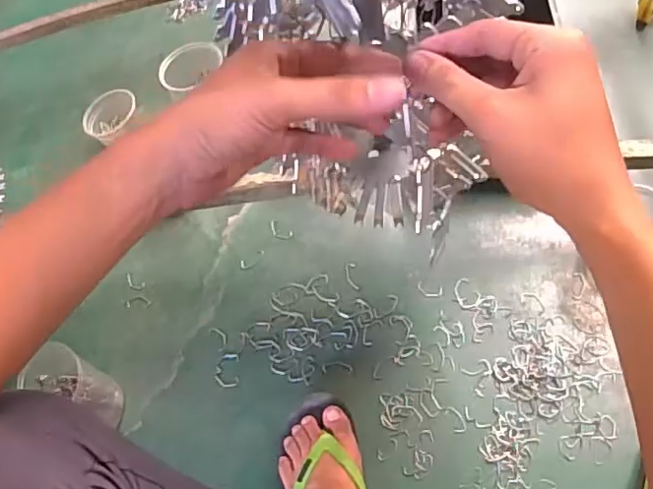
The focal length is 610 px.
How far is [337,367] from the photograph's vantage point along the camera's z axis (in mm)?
792

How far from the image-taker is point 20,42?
3.498ft

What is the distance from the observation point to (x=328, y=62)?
0.354 meters

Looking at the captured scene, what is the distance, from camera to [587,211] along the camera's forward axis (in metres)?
0.261

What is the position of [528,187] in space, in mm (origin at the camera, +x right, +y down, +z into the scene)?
(94, -28, 274)

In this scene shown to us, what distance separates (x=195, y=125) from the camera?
0.964 feet

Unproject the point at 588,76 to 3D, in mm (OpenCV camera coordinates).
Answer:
(124, -84, 266)

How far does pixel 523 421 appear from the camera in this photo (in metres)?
0.717

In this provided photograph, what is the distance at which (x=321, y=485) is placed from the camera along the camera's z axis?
2.147ft

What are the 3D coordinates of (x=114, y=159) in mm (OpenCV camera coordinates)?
(-106, -43, 287)

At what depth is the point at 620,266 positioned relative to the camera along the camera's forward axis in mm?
260

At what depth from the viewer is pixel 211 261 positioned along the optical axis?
2.961 feet
